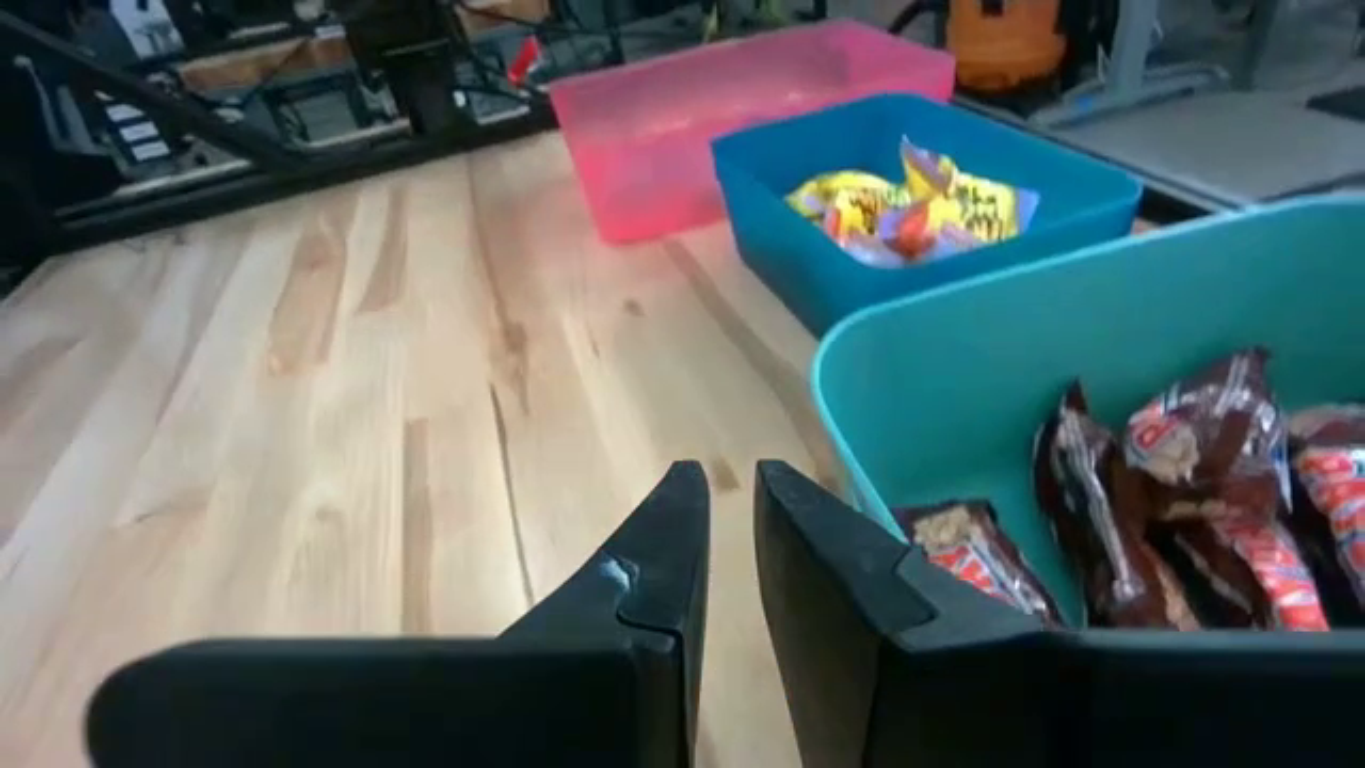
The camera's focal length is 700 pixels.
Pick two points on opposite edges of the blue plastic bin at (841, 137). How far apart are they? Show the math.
Physical span ≈ 14.9 cm
Opposite edges: (739, 245), (1052, 144)
Span in pixels = √((1052 − 739)² + (245 − 144)²) = 329 px
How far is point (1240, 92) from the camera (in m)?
2.229
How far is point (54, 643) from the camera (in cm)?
23.4
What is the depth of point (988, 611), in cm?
6.3
